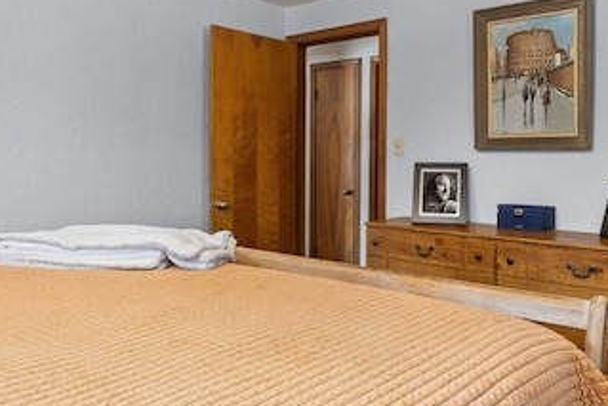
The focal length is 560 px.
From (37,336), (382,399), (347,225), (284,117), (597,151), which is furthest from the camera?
(347,225)

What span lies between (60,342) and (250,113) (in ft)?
8.51

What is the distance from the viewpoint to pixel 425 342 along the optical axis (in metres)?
1.12

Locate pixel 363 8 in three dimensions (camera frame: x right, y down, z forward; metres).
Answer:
(0.39, -1.26, 3.52)

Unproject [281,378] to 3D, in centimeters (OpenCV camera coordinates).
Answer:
(-4, 28, 95)

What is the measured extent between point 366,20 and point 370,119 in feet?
4.18

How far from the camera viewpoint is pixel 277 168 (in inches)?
150

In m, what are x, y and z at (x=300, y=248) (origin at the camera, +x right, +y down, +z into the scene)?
(-0.02, 0.34, 4.37)

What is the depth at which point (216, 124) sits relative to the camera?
11.2 ft

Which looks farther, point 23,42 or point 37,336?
point 23,42

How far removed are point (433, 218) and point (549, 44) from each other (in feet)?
3.54

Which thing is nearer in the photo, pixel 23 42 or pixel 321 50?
pixel 23 42

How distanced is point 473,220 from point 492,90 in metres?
0.72

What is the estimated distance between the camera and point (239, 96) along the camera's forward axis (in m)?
3.53

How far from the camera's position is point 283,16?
3.98 metres

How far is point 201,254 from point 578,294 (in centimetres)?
155

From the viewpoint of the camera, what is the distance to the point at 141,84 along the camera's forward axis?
126 inches

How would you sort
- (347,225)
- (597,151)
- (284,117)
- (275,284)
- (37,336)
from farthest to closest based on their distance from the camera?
(347,225), (284,117), (597,151), (275,284), (37,336)

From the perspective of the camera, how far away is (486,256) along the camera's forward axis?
261 centimetres

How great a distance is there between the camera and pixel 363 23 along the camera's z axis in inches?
138

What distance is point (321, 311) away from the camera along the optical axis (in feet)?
4.41

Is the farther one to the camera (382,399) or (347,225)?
(347,225)

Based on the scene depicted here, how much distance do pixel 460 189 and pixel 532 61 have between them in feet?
2.51
